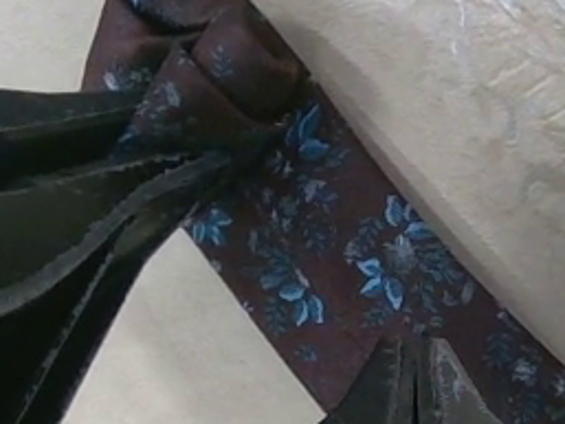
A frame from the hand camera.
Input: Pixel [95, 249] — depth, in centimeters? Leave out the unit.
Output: 15.8
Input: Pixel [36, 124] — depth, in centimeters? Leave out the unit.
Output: 16.2
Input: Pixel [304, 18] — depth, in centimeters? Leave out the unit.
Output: 20.6
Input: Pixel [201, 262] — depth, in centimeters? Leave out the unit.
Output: 23.4
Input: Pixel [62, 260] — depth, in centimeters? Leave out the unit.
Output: 13.5
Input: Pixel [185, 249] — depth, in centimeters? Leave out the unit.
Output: 23.6
